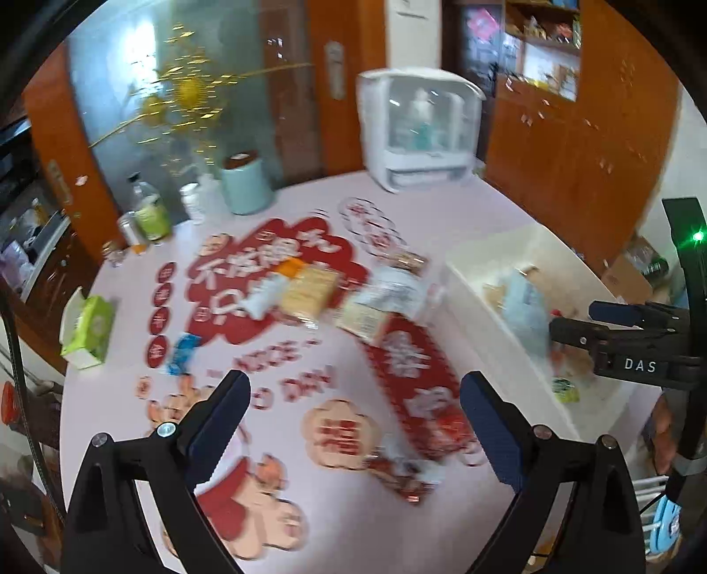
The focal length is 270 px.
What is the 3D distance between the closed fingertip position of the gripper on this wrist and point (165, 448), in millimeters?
92

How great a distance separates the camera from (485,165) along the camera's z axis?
6.378 feet

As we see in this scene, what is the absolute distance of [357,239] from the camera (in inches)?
19.83

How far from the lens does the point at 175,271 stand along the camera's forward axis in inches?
19.00

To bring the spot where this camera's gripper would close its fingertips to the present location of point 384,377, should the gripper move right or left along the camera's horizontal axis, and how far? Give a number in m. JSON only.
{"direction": "right", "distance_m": 0.041}

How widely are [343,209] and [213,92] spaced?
433 mm

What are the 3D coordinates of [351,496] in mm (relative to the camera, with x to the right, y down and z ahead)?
(0, 215, 240)

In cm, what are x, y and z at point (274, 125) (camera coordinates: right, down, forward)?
(-19.5, -44.2, 57.0)

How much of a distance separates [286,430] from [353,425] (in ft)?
0.27

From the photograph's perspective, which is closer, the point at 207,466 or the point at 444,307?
the point at 207,466

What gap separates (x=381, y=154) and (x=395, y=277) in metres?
0.33

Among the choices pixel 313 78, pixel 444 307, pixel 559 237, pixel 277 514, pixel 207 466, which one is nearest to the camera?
pixel 207 466

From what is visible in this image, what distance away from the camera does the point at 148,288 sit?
0.46m

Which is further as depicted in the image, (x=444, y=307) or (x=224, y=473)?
(x=444, y=307)

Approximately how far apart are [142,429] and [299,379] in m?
0.26

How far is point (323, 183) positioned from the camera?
26.05 inches

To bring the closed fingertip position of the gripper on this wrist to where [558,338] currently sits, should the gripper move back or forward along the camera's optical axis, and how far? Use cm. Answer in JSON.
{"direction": "forward", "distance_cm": 3.3}

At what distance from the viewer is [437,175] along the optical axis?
0.59 metres

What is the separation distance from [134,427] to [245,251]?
382mm

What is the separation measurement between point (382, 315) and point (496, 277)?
0.719 feet

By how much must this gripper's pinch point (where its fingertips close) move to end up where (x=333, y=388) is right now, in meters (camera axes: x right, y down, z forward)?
(-0.022, 0.076, 0.195)

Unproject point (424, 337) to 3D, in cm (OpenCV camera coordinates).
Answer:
(10.2, 5.2, 36.6)

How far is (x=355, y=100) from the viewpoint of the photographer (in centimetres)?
55.2

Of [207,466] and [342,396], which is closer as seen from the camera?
[207,466]

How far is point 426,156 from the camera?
0.52 metres

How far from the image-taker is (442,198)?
0.59 metres

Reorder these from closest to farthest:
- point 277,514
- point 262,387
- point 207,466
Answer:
point 207,466 < point 277,514 < point 262,387
